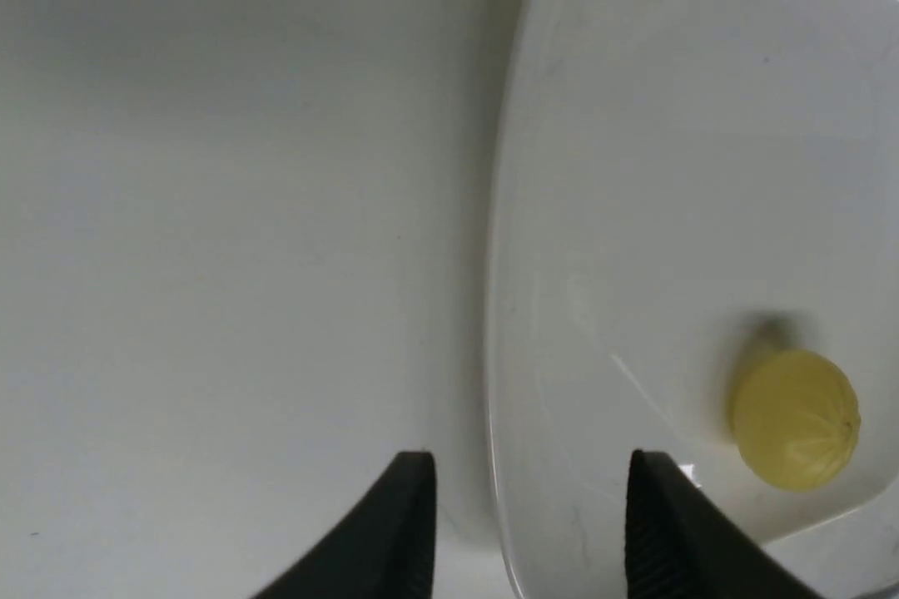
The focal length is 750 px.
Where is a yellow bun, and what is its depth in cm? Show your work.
Location: (797, 419)
Edges: (765, 359), (827, 482)
Size in the image = sqrt((827 - 765)^2 + (482 - 359)^2) = 138 px
True size ≈ 5.2 cm
Distance = focal length * true size / size in the image = 750 * 5.2 / 138 = 28.3 cm
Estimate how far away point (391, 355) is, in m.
0.217
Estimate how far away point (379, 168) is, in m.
0.204
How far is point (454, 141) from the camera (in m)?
0.215
